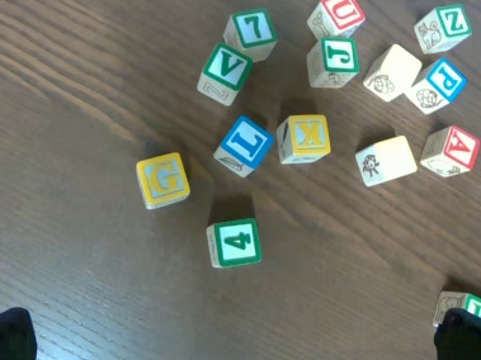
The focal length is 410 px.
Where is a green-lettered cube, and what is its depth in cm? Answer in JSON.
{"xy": [234, 242], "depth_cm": 28.0}
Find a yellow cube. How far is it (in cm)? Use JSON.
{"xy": [160, 171], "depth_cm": 27.8}
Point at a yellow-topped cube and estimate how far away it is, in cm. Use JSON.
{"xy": [303, 141], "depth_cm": 30.4}
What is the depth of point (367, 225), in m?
0.34
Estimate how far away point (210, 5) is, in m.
0.34
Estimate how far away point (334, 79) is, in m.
0.33
